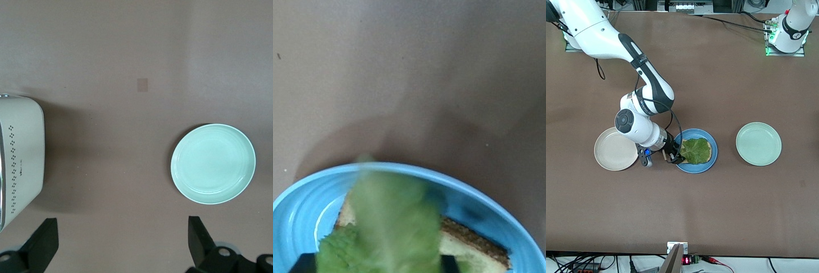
How far must the arm move sideways so the gripper is aligned with the blue plate at (292, 228)?
A. right by 65 mm
B. left by 65 mm
Answer:
B. left by 65 mm
How far is the crinkled green lettuce leaf at (390, 268) from the end effector fingertips?
A. 35 mm
B. 64 mm
Answer:
A. 35 mm
